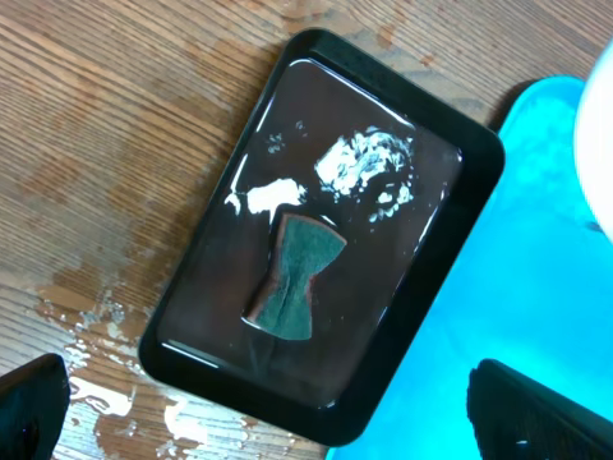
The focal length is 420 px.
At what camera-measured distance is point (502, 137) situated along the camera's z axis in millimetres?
361

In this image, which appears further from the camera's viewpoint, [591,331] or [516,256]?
[591,331]

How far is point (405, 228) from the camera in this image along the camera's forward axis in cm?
35.5

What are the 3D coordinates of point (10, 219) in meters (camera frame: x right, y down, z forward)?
(-0.216, -0.008, 0.283)

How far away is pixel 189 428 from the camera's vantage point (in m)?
0.336

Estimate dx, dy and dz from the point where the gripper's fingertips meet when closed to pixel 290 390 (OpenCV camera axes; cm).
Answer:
(-0.5, 10.2, 25.6)

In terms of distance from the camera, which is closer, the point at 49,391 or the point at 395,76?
the point at 49,391

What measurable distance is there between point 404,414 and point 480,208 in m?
0.195

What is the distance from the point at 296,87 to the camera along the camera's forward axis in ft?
1.040

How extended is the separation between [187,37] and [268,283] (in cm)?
19.2

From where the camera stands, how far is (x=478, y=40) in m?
0.351

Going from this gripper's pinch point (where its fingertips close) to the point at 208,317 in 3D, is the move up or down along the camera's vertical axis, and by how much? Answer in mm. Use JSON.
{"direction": "down", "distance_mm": 36}

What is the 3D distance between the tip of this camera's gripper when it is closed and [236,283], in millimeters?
237

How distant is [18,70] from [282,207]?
21.3cm

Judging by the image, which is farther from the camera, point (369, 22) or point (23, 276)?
point (369, 22)

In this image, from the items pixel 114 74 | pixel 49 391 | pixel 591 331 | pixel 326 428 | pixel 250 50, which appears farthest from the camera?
pixel 591 331

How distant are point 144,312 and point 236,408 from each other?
102mm

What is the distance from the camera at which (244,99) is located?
12.28 inches

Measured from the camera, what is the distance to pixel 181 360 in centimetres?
32.2

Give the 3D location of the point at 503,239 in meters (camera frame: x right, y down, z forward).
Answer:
(0.171, 0.008, 0.378)

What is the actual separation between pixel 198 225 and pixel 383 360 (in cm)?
18.5

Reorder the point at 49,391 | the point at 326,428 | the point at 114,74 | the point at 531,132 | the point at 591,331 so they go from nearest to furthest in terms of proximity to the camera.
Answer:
the point at 49,391 < the point at 114,74 < the point at 326,428 < the point at 531,132 < the point at 591,331

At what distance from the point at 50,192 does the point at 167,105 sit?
0.352ft

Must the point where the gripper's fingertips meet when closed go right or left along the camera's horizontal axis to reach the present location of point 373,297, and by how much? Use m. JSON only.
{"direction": "right", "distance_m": 0.065}

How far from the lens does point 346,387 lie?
0.360m

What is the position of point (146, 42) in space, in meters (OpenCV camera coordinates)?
(-0.116, -0.136, 0.290)

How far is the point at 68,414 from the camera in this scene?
31.1cm
